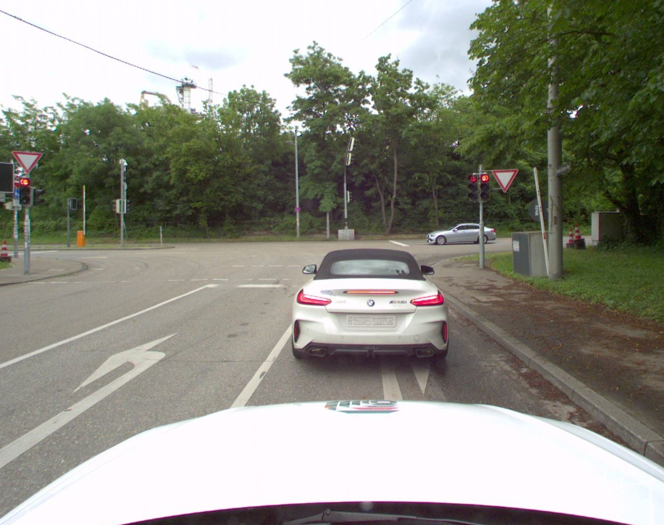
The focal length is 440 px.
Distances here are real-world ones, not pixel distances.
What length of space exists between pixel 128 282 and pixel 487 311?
1047 centimetres

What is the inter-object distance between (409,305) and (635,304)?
4860mm

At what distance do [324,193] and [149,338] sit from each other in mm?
34201

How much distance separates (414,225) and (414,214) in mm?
1088

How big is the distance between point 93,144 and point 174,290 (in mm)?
35567

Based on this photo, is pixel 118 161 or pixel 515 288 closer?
pixel 515 288

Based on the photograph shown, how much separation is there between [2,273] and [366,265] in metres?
15.8

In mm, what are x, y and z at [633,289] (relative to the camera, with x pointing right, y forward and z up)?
(6045, 8618, -517)

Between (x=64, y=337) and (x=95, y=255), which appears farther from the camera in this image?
(x=95, y=255)

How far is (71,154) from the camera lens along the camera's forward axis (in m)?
41.8

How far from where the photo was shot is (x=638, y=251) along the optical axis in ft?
52.4

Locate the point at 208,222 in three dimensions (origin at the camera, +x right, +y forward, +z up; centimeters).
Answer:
(-1173, 4307, 385)

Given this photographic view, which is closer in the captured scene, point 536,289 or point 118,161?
point 536,289

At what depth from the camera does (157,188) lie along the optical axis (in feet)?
142

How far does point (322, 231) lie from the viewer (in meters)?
40.9

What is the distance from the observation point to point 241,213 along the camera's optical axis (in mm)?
44095

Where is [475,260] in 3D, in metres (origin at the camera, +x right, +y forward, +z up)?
(5.79, 17.51, 0.12)

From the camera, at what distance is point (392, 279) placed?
5156 mm

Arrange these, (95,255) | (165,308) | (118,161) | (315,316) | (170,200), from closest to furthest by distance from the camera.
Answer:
(315,316), (165,308), (95,255), (118,161), (170,200)

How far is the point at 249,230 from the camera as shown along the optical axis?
137ft

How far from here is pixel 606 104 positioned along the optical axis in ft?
17.9

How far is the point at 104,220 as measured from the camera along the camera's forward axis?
140ft

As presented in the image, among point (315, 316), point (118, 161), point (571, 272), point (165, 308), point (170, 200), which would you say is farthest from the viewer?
point (170, 200)
